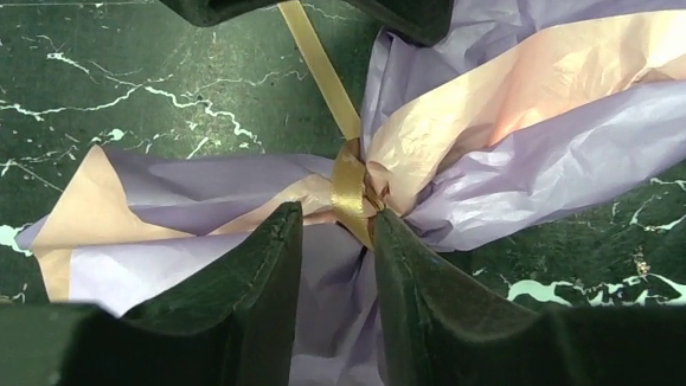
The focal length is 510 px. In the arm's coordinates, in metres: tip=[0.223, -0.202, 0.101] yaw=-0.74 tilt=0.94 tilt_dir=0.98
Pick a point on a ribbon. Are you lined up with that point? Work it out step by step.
Ribbon: pixel (358, 204)
Going straight down, the gripper lands at: (340, 214)
Offset right in the picture ≈ 0.006 m
Offset up in the picture ≈ 0.004 m
Picture right, in the arm's axes = (cos(yaw), sin(yaw)) = (cos(-0.74), sin(-0.74)) = (0.738, -0.674)
Picture up, in the arm's axes = (-sin(yaw), cos(yaw)) = (0.674, 0.738)
Move = offset right · picture right + offset up · picture up = 0.006 · (0.738, -0.674) + 0.004 · (0.674, 0.738) = (0.007, -0.001) m
Target = tip + move = (0.223, -0.202) + (0.007, -0.001) = (0.230, -0.203) m
Distance to move = √(0.007² + (-0.001)²) = 0.007 m
Lined up (within 0.02 m)? 0.007 < 0.02, so yes
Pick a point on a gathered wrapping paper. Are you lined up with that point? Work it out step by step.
Gathered wrapping paper: pixel (620, 50)
Going straight down, the gripper lands at: (340, 214)
Offset right in the picture ≈ 0.086 m
Offset up in the picture ≈ 0.051 m
Picture right, in the arm's axes = (cos(yaw), sin(yaw)) = (cos(-0.74), sin(-0.74)) = (0.738, -0.674)
Picture up, in the arm's axes = (-sin(yaw), cos(yaw)) = (0.674, 0.738)
Move = offset right · picture right + offset up · picture up = 0.086 · (0.738, -0.674) + 0.051 · (0.674, 0.738) = (0.098, -0.020) m
Target = tip + move = (0.223, -0.202) + (0.098, -0.020) = (0.321, -0.222) m
Distance to move = √(0.098² + (-0.020)²) = 0.100 m
Lined up (within 0.02 m)? 0.100 ≥ 0.02, so no
